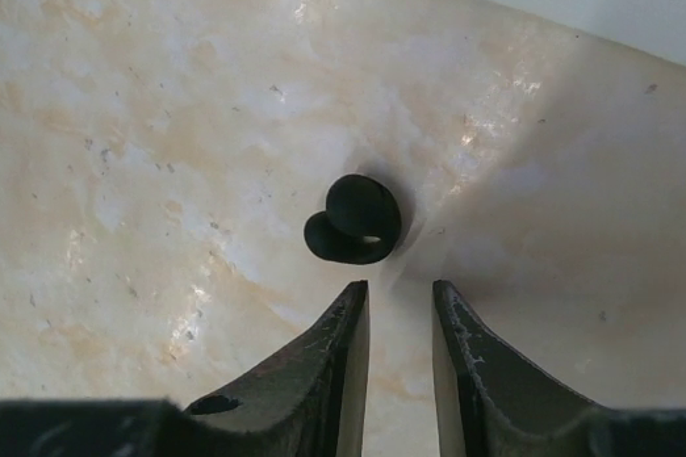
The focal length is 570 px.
Width across the black earbud, please. Answer in centimetres. Reply in plain English.
Answer:
For the black earbud, the width is 2.1 cm.
I want to know how far the black earbud is from the camera. Answer in centimetres. Reply in plain English.
Answer:
The camera sees the black earbud at a depth of 14.4 cm.
